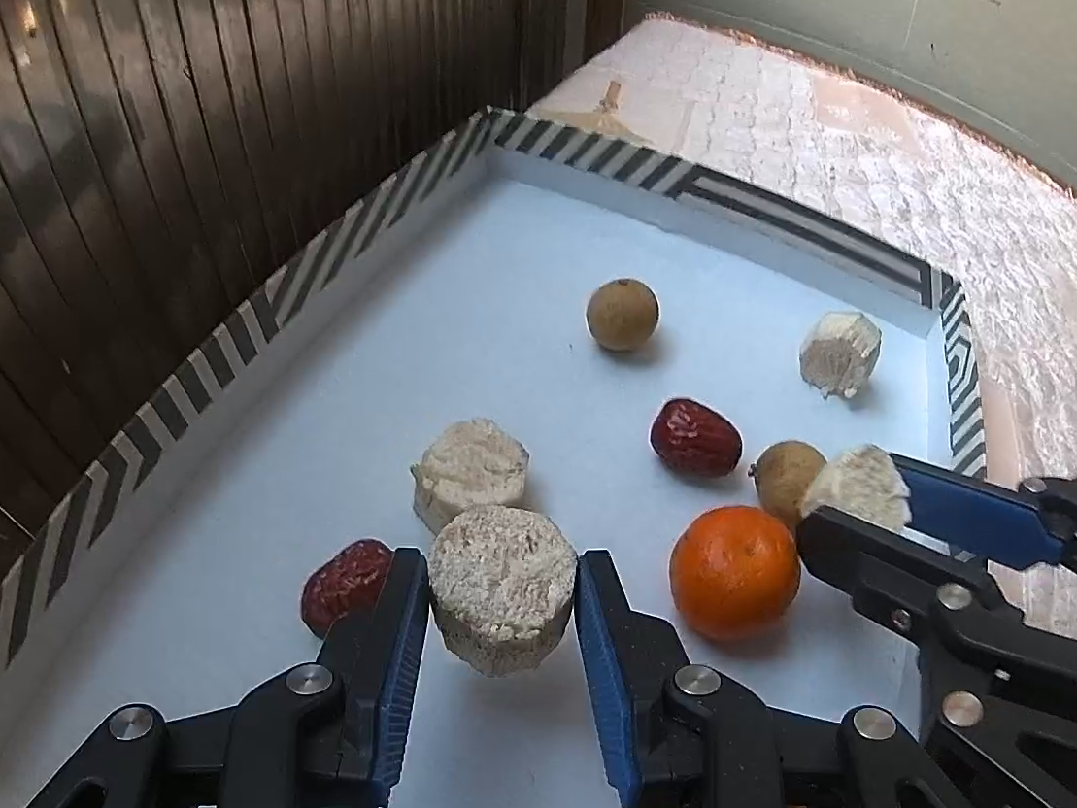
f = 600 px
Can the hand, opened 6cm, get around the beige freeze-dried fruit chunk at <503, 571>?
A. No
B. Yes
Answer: B.
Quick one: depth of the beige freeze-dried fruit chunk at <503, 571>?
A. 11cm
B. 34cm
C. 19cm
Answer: A.
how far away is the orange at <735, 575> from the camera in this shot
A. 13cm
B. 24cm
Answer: A.
